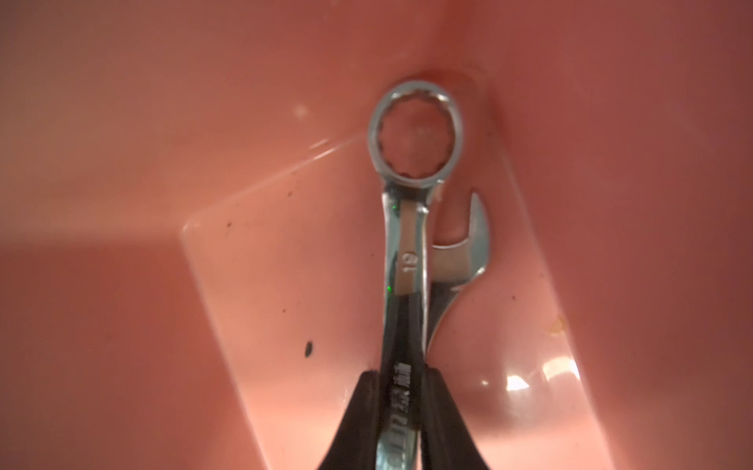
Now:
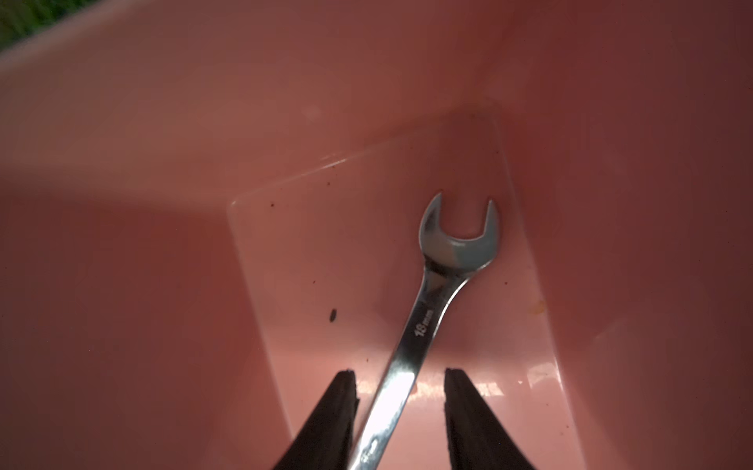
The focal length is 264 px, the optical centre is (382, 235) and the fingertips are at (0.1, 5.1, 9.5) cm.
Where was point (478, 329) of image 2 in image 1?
[477, 355]
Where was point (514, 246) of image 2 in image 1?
[518, 249]
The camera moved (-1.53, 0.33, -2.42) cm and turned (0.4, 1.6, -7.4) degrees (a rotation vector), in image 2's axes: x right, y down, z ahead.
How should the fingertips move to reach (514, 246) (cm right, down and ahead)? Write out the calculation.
Match in image 1: (518, 249)
Lens distortion: small, but non-square pixels can throw off triangulation
Estimated depth ≈ 12.5 cm
Right of the camera = (x - centre x) × depth / focal length = (514 - 382) × 12.5 / 264 = 6.2 cm
Down from the camera = (y - centre y) × depth / focal length = (246 - 235) × 12.5 / 264 = 0.5 cm
Offset = (right, down, depth) - fingertips = (6.2, 0.5, 12.5) - (0.1, 5.1, 9.5) = (6.1, -4.6, 3.0) cm
Between the fingers? no
